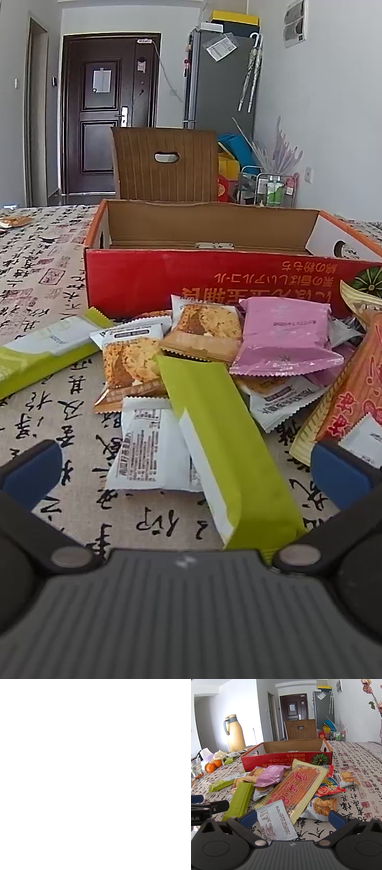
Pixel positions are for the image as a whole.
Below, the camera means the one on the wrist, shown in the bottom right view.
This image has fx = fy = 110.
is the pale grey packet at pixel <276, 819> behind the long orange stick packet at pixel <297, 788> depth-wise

No

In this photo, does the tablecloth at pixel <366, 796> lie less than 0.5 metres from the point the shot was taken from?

Yes

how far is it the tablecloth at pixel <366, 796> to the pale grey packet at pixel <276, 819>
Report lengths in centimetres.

22.5 centimetres

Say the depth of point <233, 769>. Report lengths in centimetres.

48.4 centimetres

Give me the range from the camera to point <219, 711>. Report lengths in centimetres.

260.8 centimetres

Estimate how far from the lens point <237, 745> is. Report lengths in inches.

30.8 inches

